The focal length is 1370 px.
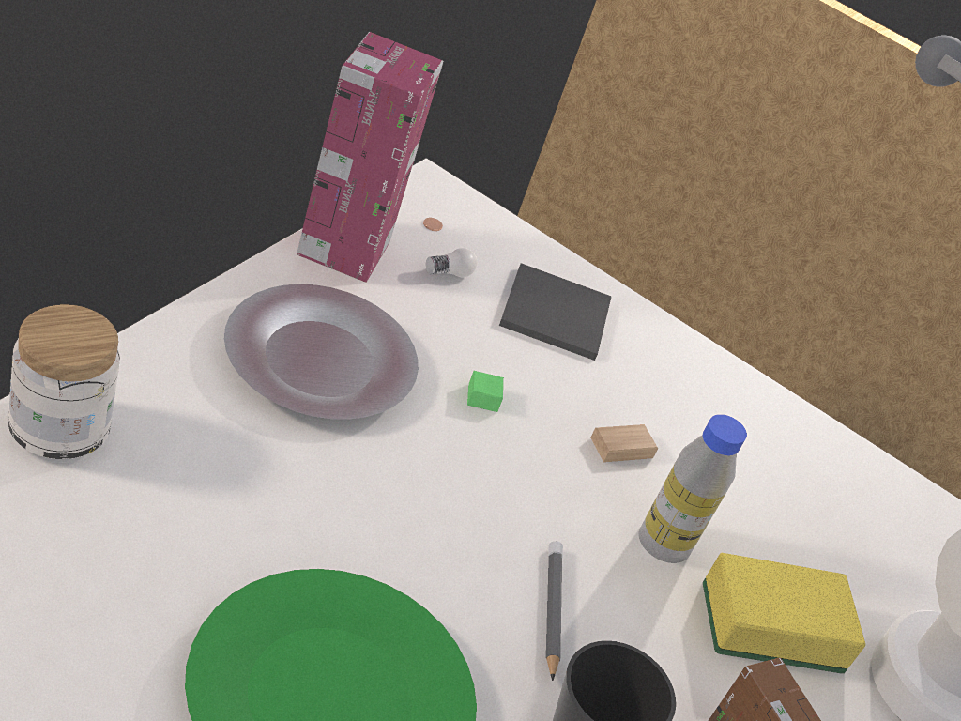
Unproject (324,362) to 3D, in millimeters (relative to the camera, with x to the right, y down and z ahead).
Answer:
(-129, 2, 1135)

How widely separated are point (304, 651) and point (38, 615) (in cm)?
17.4

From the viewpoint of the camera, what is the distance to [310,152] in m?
2.771

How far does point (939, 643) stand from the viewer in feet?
3.311

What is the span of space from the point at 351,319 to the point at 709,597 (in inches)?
15.00

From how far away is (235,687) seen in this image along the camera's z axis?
2.889ft

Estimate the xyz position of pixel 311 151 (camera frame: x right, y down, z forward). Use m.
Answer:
(-0.343, -0.423, 2.774)

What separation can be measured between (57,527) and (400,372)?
0.316 metres

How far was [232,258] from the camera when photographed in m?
2.458

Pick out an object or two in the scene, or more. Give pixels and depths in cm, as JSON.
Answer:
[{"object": "pencil", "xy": [554, 606], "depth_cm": 100.1}, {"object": "box", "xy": [368, 155], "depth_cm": 115.3}]

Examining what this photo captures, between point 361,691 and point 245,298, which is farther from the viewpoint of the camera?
point 245,298

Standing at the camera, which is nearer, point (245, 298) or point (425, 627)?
point (425, 627)

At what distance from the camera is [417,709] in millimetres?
910

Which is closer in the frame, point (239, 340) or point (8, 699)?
point (8, 699)

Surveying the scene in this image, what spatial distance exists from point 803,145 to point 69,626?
98.5 cm

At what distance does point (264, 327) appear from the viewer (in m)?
1.141

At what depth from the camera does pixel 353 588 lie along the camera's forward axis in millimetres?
958

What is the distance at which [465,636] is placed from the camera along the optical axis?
972 mm
